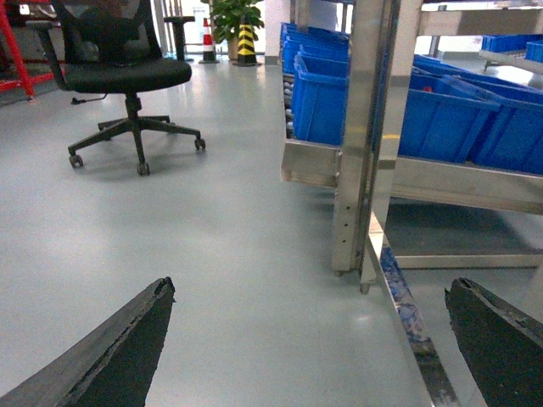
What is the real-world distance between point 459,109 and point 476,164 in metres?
0.168

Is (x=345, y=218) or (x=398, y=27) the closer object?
(x=398, y=27)

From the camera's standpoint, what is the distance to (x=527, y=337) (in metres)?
0.070

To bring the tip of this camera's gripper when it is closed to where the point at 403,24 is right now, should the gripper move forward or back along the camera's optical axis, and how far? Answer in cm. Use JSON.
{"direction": "forward", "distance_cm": 46.3}

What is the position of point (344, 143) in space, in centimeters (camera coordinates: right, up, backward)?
(14.5, 14.6, -73.5)

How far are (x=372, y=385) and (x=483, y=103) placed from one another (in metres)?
0.681

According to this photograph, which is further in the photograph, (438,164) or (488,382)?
(438,164)

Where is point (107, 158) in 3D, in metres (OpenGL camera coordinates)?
(-0.845, 0.256, -1.666)

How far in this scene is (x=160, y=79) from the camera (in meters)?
1.406

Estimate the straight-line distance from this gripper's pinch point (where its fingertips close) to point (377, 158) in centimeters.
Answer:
64.2

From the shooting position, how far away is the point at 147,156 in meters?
1.693

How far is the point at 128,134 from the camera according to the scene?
198.6cm

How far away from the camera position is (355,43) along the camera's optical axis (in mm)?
640

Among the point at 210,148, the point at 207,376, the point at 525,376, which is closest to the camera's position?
the point at 525,376

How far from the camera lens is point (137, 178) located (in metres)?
1.480

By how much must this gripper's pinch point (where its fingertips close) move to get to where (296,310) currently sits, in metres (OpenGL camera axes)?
(0.037, -0.227, -0.742)

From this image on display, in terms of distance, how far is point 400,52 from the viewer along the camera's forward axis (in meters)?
0.585

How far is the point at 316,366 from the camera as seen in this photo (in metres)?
0.715

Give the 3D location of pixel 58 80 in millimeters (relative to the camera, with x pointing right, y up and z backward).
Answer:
(-939, 561, -1439)

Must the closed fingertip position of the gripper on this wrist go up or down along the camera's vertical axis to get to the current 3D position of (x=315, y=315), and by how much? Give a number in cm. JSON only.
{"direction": "down", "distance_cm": 23.6}

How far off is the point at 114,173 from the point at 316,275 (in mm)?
1078

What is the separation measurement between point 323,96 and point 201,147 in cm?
112.7

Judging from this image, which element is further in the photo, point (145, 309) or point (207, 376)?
point (207, 376)

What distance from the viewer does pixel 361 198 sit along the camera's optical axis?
813 millimetres

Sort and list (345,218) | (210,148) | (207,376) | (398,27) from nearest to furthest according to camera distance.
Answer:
(398,27) < (207,376) < (345,218) < (210,148)

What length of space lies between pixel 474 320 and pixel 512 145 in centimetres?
97.9

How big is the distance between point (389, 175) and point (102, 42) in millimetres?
1556
